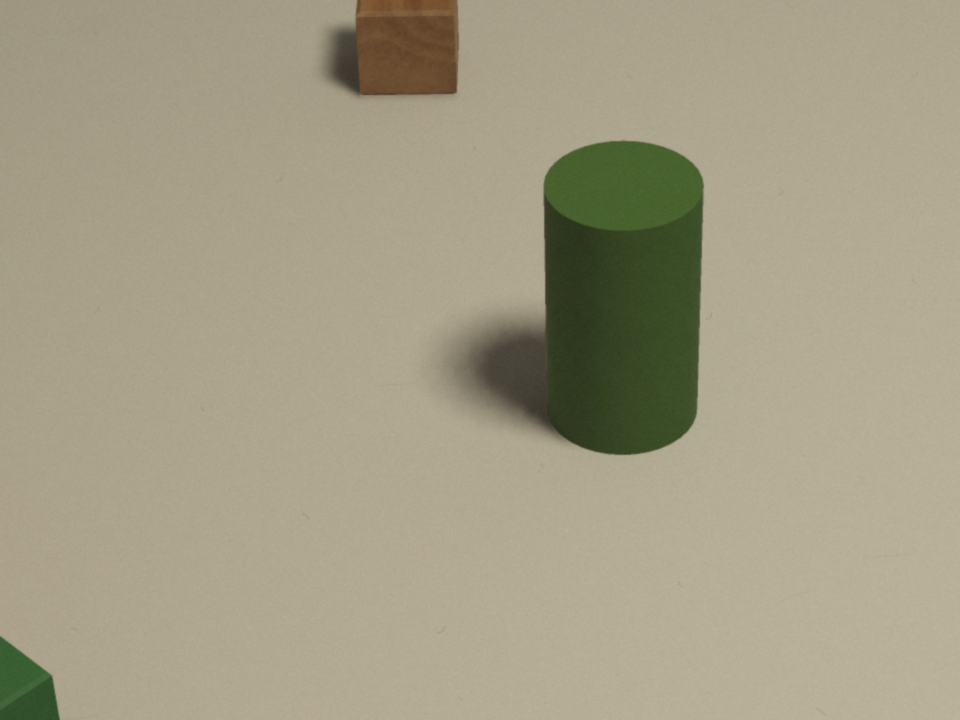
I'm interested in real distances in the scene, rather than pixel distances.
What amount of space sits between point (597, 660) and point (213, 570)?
0.381 ft

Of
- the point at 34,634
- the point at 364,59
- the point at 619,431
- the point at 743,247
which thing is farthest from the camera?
the point at 364,59

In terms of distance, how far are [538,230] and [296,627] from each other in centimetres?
20.4

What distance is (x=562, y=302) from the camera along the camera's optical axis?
78.9cm

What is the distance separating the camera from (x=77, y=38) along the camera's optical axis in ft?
3.328

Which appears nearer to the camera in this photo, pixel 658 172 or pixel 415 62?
pixel 658 172

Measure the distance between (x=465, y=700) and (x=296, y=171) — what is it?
0.875ft

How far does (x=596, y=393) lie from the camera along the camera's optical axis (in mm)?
801

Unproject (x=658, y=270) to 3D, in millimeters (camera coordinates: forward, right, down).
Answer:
(773, 51, -26)

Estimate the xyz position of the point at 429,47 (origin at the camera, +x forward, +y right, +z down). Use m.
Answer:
(0.963, -0.018, -0.111)

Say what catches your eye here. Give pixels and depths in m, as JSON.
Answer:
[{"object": "block", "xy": [407, 46], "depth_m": 0.963}]

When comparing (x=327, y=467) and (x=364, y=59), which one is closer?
(x=327, y=467)

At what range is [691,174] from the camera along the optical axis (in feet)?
2.572

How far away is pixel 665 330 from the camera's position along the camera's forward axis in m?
0.788

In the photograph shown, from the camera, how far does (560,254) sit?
77.9cm

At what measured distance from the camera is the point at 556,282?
0.788 m

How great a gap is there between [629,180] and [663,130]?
175 mm

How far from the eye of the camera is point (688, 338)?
79.8cm
